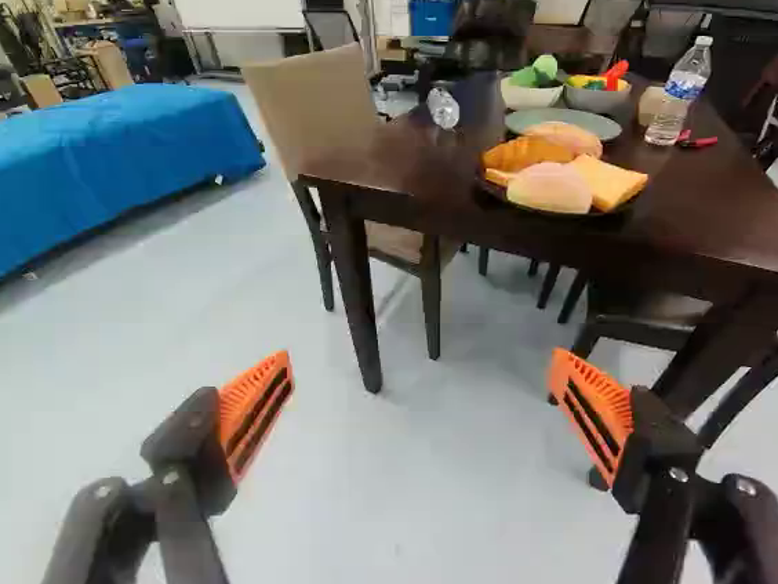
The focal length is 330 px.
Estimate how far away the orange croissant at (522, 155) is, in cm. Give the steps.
Real span ≈ 12.7 cm
Edge pixels: (483, 168), (559, 143)
Span in the image = sqrt((559 - 483)^2 + (168 - 143)^2) = 80 px
Depth = focal length * real span / span in the image = 330 * 12.7 / 80 = 52.4 cm
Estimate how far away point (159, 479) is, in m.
0.099
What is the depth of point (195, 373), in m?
1.079
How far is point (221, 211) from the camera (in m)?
1.879
